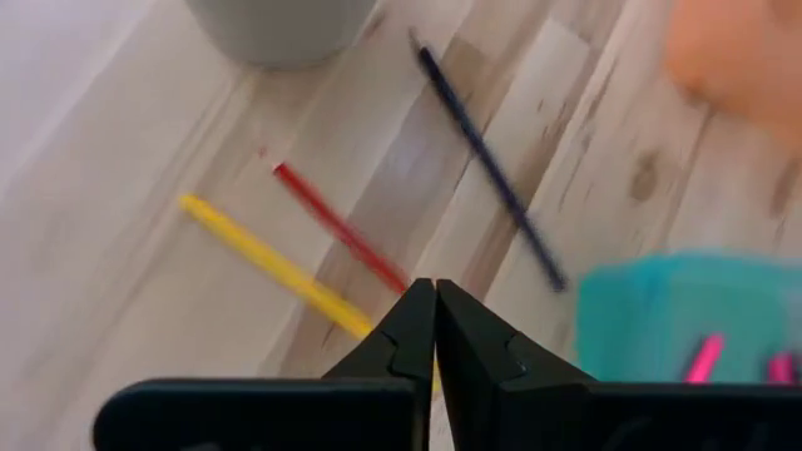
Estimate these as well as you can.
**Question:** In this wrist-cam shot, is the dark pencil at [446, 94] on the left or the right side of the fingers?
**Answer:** It's right for the dark pencil at [446, 94].

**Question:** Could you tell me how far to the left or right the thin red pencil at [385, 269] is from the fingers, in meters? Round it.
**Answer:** Maybe 0.02 meters left.

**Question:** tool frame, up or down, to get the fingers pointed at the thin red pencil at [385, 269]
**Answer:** Move down.

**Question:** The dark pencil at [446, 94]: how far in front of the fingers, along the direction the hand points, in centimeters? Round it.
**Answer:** About 14 centimeters.

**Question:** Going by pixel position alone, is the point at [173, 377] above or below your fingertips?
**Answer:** In the image, the point at [173, 377] is below the fingertips.

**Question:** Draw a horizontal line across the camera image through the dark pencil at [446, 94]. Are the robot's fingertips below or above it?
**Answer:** In the camera image, the robot's fingertips are below the dark pencil at [446, 94].

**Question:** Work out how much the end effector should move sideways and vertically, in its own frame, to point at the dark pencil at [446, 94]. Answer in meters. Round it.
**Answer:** It's 0.01 meters right and 0.05 meters up.

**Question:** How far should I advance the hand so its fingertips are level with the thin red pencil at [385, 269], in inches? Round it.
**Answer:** 4 inches more.

